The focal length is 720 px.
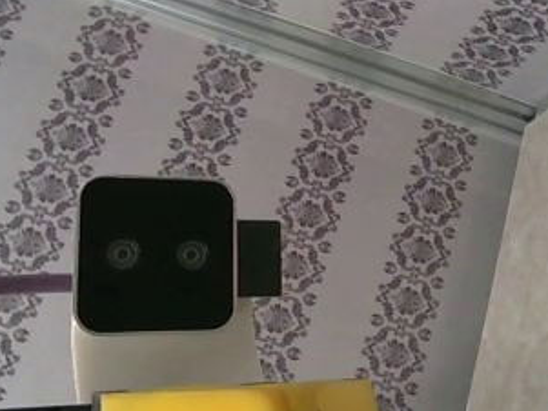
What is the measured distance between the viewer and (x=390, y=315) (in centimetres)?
78.3

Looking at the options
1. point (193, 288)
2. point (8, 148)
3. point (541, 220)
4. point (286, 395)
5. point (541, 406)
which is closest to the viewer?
point (286, 395)

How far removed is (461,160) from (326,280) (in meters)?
0.217

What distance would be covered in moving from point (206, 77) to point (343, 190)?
20.2 centimetres

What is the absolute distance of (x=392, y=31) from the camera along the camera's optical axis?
2.528ft

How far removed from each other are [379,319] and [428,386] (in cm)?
8.8

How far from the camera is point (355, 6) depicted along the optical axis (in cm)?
74.6

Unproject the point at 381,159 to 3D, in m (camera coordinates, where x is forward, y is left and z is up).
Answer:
(0.824, -0.125, 0.054)

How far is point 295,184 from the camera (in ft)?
2.651

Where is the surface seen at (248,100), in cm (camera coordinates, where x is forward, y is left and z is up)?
(82.4, 2.8, 12.0)

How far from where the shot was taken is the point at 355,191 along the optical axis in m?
0.813

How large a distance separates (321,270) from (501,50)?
304 mm

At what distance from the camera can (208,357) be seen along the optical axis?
19.1 cm

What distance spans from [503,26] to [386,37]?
137mm

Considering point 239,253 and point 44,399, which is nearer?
point 239,253

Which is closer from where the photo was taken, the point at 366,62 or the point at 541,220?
the point at 541,220

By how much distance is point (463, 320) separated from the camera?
77.6cm

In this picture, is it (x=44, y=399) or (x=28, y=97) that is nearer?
(x=44, y=399)

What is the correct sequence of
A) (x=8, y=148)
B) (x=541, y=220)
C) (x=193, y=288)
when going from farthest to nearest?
(x=8, y=148), (x=541, y=220), (x=193, y=288)

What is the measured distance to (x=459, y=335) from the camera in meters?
0.772

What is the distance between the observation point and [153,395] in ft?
0.384

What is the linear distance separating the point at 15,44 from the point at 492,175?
0.559 metres

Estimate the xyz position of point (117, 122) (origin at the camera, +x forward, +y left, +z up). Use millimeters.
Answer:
(803, 171, 92)
